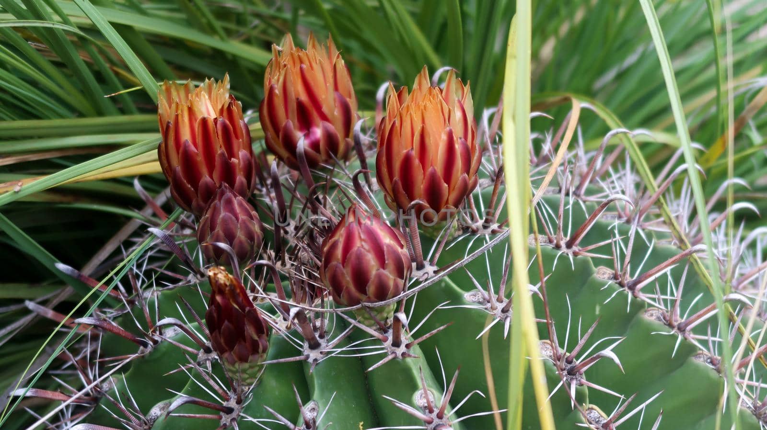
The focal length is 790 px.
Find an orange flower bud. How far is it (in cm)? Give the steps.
Position in the image: (428, 148)
Edge pixels: (424, 220), (425, 67)
Size in pixels = √((425 - 424)² + (220 - 67)²) = 153 px
True size ≈ 4.5 cm
Depth = focal length × true size / size in pixels = 790 × 4.5 / 153 = 23.2 cm
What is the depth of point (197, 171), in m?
0.242
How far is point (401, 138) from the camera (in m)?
0.228
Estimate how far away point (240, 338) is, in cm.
22.5
